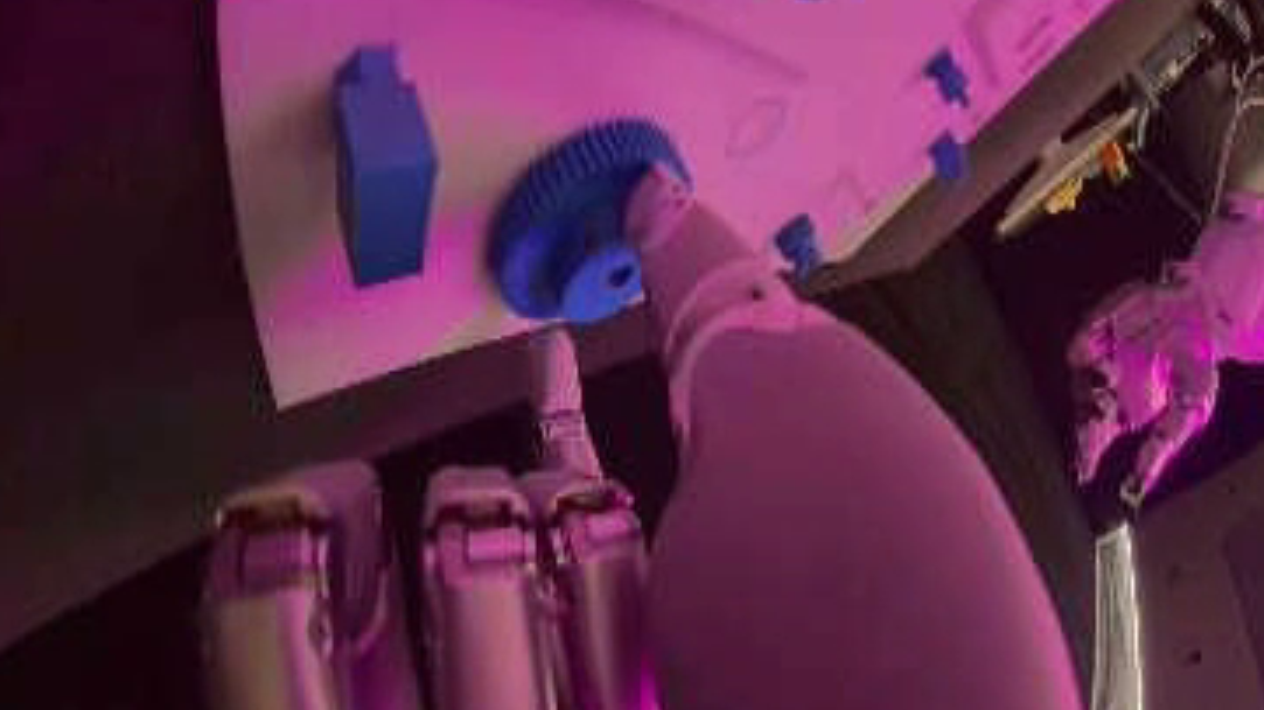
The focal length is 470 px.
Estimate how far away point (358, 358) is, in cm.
12.5
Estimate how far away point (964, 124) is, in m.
0.258
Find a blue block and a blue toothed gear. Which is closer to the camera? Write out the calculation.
Blue block: pixel (383, 145), depth: about 5.7 cm
Blue toothed gear: pixel (558, 246), depth: about 12.1 cm
Depths: 5.7 < 12.1
Closer to the camera: blue block
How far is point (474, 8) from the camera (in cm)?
6.7
